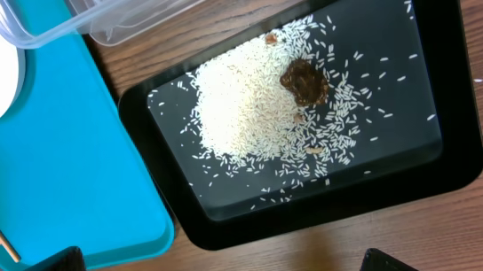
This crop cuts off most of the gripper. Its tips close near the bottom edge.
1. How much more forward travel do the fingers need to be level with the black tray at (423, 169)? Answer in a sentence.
The remaining forward travel before the fingers are even with the black tray at (423, 169) is 0.170 metres.
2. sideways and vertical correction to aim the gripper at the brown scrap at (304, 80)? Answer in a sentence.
In the wrist camera view, aligning the jaws with the brown scrap at (304, 80) takes a move of 0.068 metres to the right and 0.031 metres up.
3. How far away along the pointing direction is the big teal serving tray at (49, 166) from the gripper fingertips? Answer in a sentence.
Looking down the gripper's axis, the fingertips are behind the big teal serving tray at (49, 166) by 0.242 metres.
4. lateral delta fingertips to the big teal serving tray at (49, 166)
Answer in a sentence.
Lining my fingers up with the big teal serving tray at (49, 166) takes a sideways move of 0.213 metres to the left.
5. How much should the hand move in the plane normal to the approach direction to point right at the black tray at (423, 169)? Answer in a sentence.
The gripper should go 0.190 metres to the right and 0.051 metres down.
